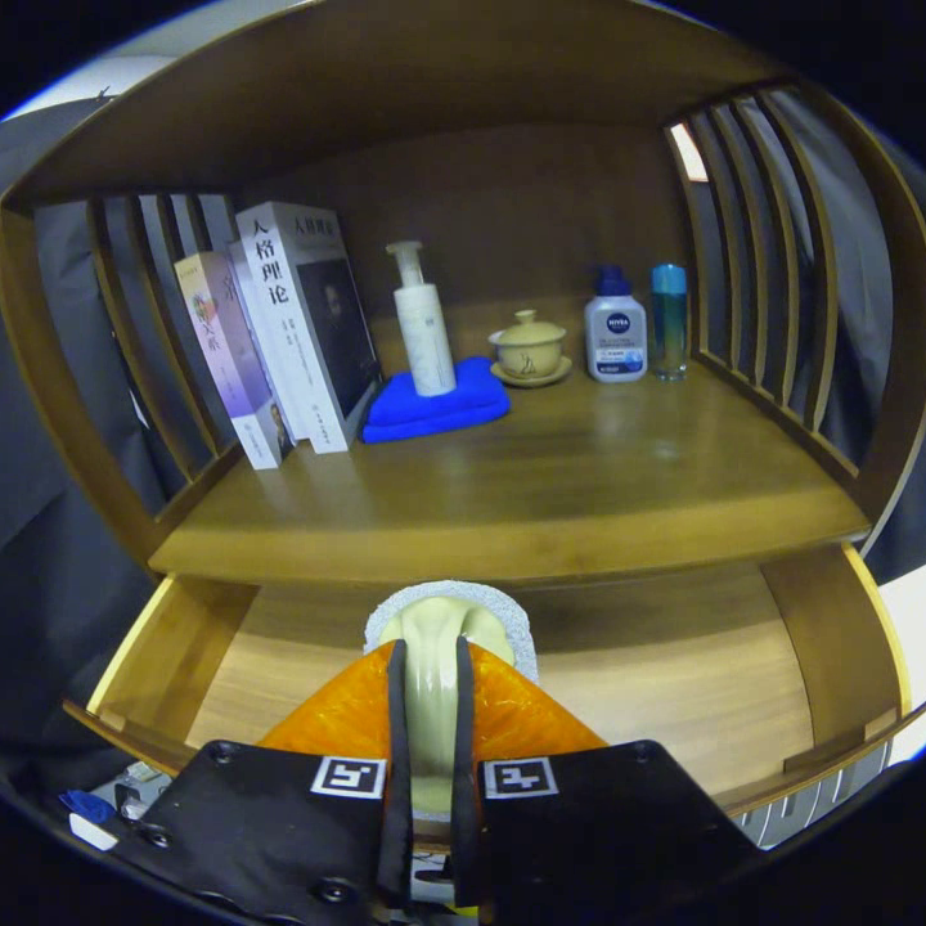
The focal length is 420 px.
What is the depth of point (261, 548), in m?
0.269
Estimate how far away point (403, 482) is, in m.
0.310
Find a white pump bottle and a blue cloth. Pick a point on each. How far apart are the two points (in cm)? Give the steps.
White pump bottle: at (414, 297), depth ≈ 35.6 cm
Blue cloth: at (409, 416), depth ≈ 36.5 cm
Gap across the image ≈ 12.9 cm
Depth gap = 36.5 - 35.6 = 0.9 cm
Straight-line distance = sqrt(gap across the image^2 + depth gap^2) = sqrt(12.9^2 + 0.9^2) = 12.9 cm
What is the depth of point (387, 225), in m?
0.391
